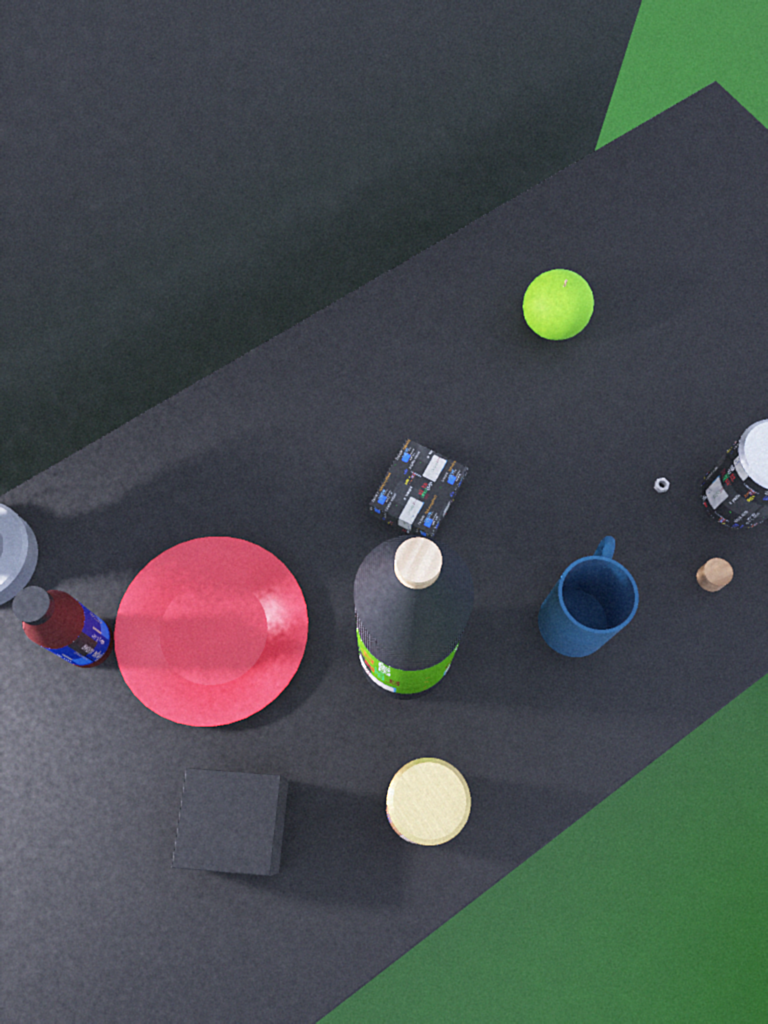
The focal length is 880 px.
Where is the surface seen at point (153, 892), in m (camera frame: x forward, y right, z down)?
(0.784, -0.205, 0.339)

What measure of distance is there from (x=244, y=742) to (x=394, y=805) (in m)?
0.195

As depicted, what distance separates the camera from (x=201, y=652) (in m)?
0.855

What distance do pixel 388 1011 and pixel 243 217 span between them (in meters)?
1.150

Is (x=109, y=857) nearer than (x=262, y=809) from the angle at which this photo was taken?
No

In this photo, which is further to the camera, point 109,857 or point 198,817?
point 109,857

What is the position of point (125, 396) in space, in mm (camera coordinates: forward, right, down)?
(1191, -349, -156)

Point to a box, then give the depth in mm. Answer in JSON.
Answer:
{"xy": [417, 490], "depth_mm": 888}

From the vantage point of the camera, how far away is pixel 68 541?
0.898 metres

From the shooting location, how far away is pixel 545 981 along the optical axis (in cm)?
134.3

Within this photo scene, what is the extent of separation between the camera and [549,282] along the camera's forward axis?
93.1cm

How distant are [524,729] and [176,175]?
2.181 feet

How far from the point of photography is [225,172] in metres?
0.961

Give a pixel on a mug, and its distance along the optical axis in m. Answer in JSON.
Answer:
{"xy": [589, 602], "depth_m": 0.875}

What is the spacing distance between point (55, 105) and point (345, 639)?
0.550m

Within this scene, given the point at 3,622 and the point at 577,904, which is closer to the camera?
the point at 3,622

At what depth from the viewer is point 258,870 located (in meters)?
0.728

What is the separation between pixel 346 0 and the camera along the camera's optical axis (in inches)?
34.22

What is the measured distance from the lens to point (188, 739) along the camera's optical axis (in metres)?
0.831
